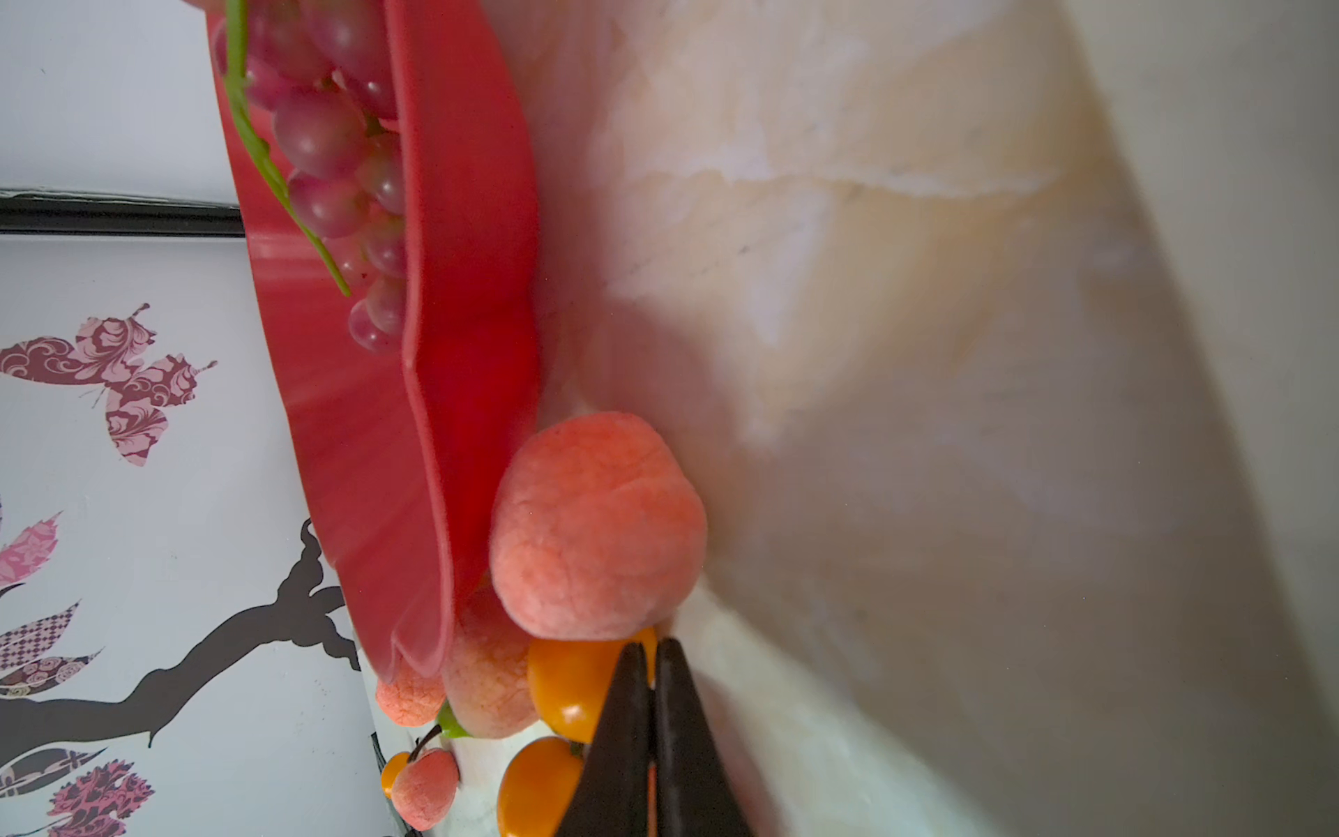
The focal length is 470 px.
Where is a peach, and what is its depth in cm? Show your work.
Position in the image: (597, 553)
Endpoints: (494, 526), (706, 526)
Size in the image = 706 − 494 = 212 px
Real size ≈ 3.9 cm
Distance = focal length × real size / size in the image = 470 × 3.9 / 212 = 8.6 cm
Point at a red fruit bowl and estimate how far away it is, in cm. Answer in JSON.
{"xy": [439, 451], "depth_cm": 7.7}
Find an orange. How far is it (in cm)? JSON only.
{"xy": [569, 669], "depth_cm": 10.7}
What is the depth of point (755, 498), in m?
0.09
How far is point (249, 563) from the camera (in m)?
0.65
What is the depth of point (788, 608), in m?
0.09
